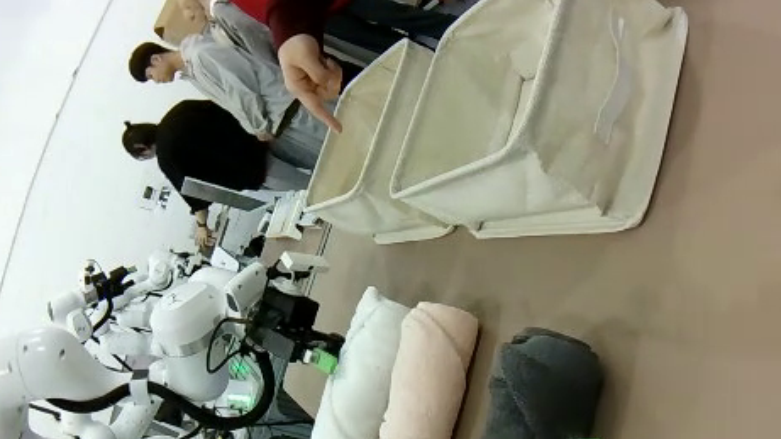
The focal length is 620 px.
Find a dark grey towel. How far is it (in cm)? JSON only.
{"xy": [546, 382], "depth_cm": 41.8}
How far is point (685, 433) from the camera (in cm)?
36.6
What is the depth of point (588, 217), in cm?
49.5
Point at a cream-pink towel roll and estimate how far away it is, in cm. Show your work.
Pixel: (436, 344)
Opposite edges: (388, 400), (457, 418)
Apparent size = √((457 − 388)² + (418 − 400)²) = 71 px
Actual size ≈ 7.1 cm
Distance = focal length × actual size / apparent size = 620 × 7.1 / 71 = 62.0 cm
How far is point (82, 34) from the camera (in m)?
4.003
